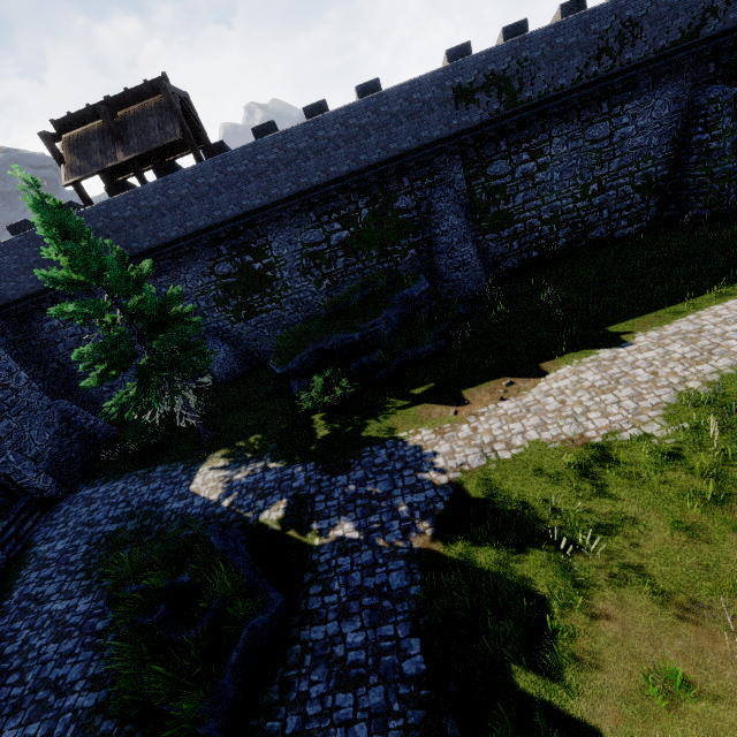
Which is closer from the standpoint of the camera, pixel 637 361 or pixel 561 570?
pixel 561 570

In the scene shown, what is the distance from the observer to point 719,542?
6.73 metres

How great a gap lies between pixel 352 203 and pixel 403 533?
51.9 ft

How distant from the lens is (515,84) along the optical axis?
1650 centimetres

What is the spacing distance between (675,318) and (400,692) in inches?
564

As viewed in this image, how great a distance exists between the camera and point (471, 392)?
43.9ft

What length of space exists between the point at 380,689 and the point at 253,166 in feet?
63.3

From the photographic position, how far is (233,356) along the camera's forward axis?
21.7 meters

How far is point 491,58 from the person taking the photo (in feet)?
52.4

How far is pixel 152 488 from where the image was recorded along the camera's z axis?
569 inches

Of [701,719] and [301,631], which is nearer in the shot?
[701,719]

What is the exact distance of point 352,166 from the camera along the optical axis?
17.5m

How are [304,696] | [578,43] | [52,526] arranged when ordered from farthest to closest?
[578,43] > [52,526] > [304,696]

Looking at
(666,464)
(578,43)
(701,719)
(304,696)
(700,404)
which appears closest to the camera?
(701,719)

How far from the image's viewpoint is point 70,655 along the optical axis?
373 inches

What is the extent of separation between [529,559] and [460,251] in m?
15.1

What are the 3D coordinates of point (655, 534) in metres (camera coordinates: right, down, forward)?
(5.66, 3.28, 7.27)

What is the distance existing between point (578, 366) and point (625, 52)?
1506 centimetres

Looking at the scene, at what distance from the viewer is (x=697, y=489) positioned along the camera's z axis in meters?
7.71

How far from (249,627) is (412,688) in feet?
11.3

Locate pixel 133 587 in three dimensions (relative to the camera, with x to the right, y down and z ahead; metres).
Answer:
(-5.30, 4.94, 8.30)

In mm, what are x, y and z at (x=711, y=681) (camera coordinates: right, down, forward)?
(4935, 4504, 5309)
